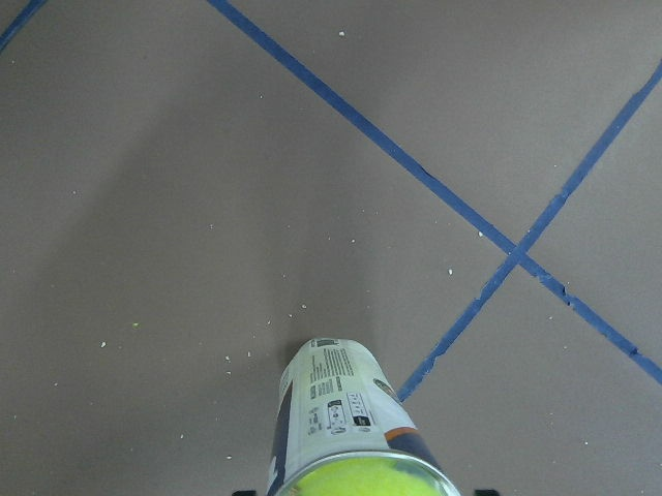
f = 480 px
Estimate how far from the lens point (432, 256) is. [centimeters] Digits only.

37.4

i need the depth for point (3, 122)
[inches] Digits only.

14.0

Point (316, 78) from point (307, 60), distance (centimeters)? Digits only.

1.5

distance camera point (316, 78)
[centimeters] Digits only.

36.6

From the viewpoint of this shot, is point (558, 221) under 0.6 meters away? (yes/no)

yes

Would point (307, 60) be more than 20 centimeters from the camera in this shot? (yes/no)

yes

